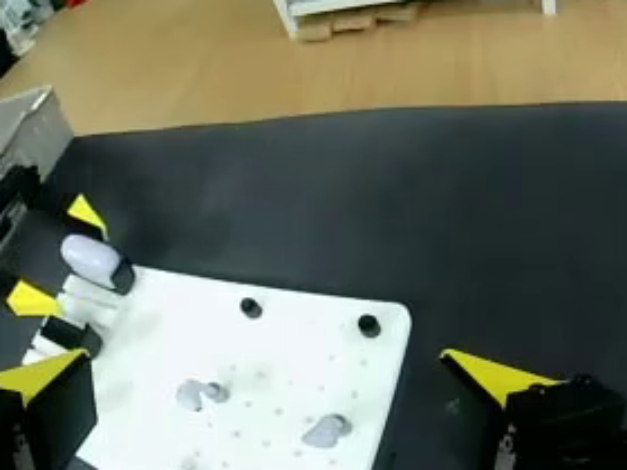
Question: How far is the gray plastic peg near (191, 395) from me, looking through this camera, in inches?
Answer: about 9.6 inches

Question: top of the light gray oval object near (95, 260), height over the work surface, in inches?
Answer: about 2.3 inches

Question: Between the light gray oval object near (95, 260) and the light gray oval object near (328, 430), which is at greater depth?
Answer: the light gray oval object near (95, 260)

